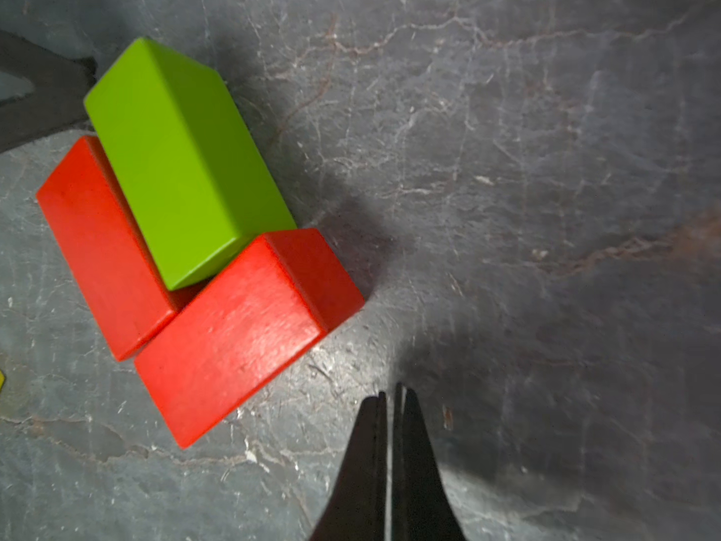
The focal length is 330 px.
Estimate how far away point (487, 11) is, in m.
0.10
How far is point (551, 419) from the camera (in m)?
0.10
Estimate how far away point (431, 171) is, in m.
0.10
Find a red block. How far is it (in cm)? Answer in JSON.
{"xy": [282, 295], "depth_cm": 8.3}
